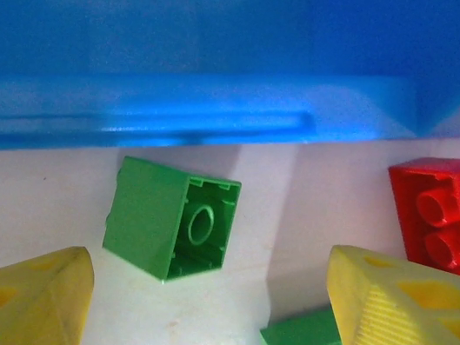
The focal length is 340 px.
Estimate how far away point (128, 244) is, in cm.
11.4
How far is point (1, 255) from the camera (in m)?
0.118
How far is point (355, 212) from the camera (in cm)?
14.0
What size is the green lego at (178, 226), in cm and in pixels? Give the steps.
Real size ~ 4.3 cm
Edge pixels: (110, 210), (228, 238)
Apparent size = sqrt((228 - 110)**2 + (238 - 210)**2) = 121 px
